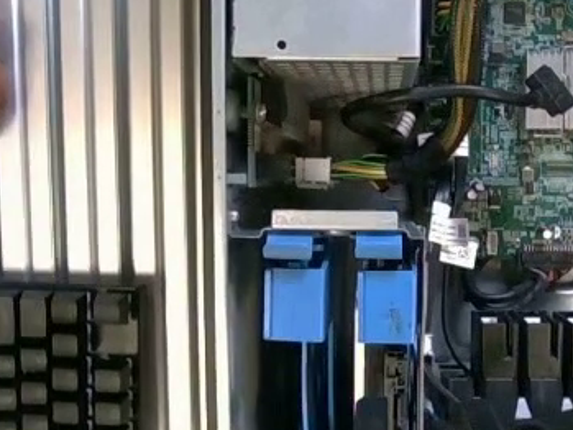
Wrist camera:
> How far is the spot at x=545, y=204 located from the keyboard seen at x=28, y=412?
31.9 cm
> What's the camera's distance to the spot at x=248, y=260?
23.5 cm
> Depth to the keyboard seen at x=28, y=412, please.
38.8 cm
> Compare the depth of the spot at x=545, y=204 and the spot at x=301, y=169. Which is farther?
The spot at x=545, y=204
> What is the direct line distance between the spot at x=76, y=358 and the spot at x=36, y=269?
6.9 cm
> depth from camera for the spot at x=76, y=358
38.2 cm
> Kindly provide the distance between the spot at x=151, y=333 and the spot at x=248, y=260.
19.3 cm
